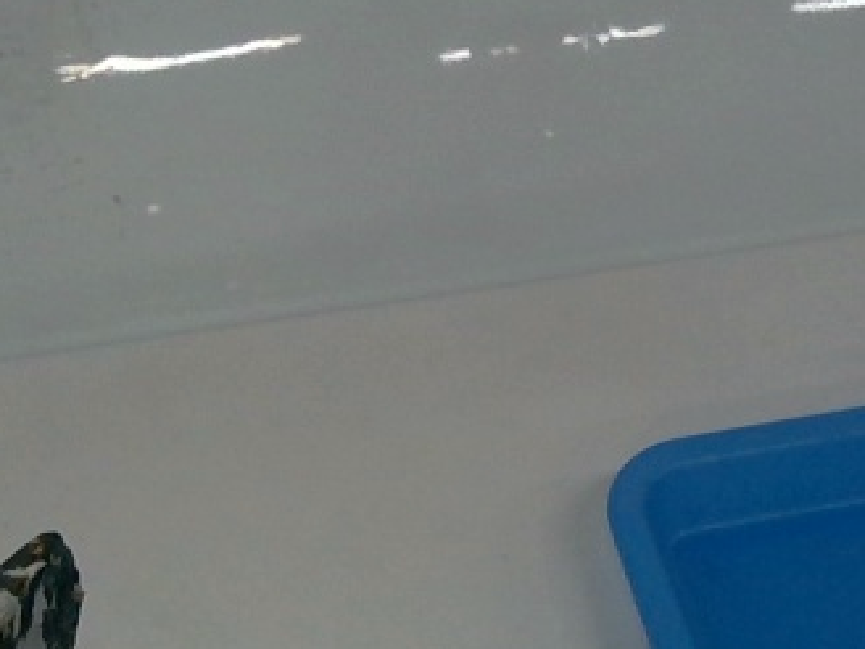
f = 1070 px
**Question:** Figure out whether the shallow blue tray near [784, 550] lies left or right of the hand.
**Answer:** Right

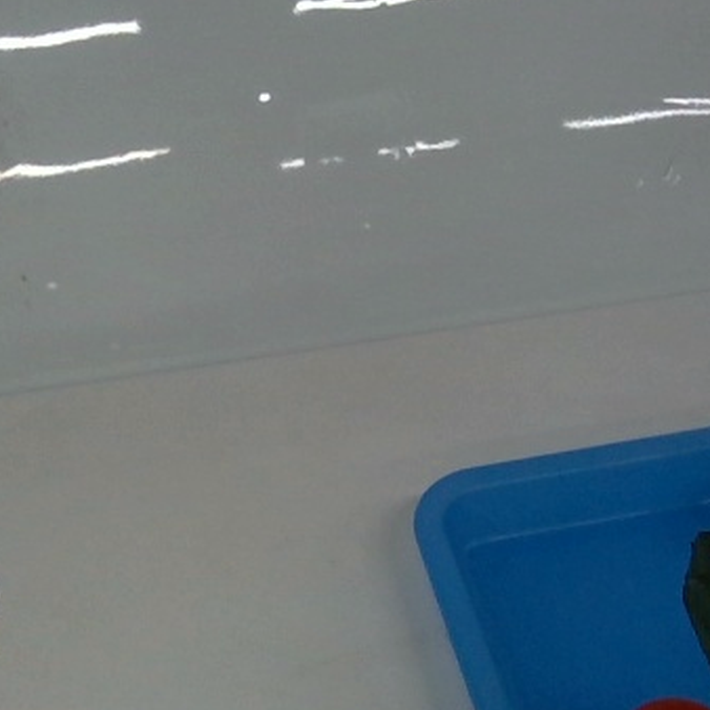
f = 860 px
**Question:** Figure out whether the shallow blue tray near [555, 557] lies left or right of the hand.
**Answer:** Right

